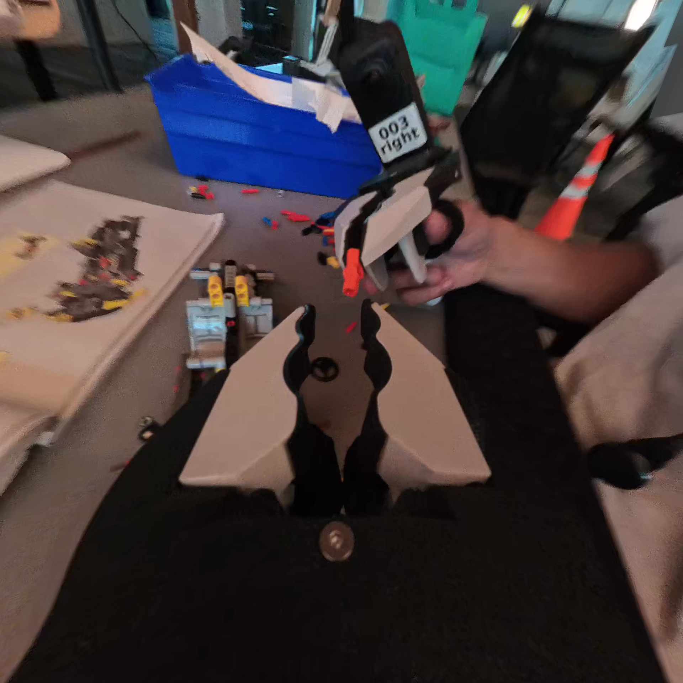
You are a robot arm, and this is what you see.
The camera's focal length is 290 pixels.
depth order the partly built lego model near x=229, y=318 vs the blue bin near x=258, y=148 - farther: the blue bin
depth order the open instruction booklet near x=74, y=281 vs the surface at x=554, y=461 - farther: the open instruction booklet near x=74, y=281
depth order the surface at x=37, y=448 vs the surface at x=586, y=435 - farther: the surface at x=586, y=435
